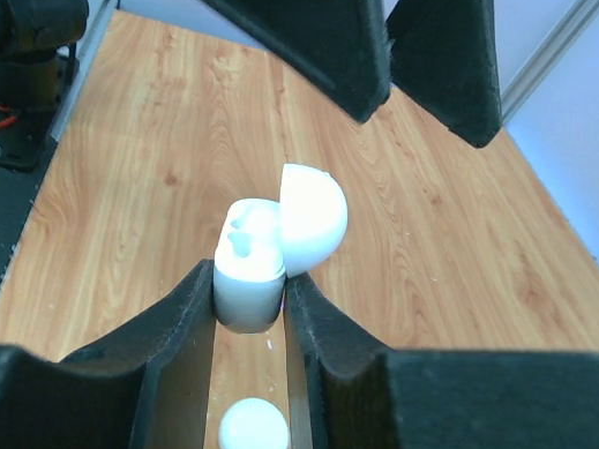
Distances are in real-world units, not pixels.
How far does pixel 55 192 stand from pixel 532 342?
506 millimetres

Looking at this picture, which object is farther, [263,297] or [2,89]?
[2,89]

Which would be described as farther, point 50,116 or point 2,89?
point 50,116

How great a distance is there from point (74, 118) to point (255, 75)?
0.287 m

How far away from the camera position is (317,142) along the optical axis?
603 mm

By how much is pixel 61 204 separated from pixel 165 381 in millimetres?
381

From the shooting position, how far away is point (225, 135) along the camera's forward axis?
540mm

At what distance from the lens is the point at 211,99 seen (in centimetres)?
58.0

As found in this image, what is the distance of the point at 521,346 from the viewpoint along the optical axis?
0.486m

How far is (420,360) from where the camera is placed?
3.5 centimetres

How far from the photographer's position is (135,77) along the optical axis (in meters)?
0.551

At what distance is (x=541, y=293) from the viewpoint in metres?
0.561

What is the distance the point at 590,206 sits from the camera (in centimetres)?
71.0

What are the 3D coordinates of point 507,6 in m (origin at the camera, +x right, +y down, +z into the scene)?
(0.343, -0.361, 0.749)

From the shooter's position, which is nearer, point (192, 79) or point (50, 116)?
point (50, 116)

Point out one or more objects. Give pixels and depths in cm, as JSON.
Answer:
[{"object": "white charging case", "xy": [248, 277], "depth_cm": 11.7}]

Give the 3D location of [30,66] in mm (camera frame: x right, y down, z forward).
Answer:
(-250, -147, 395)

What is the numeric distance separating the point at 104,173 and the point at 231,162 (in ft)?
0.465
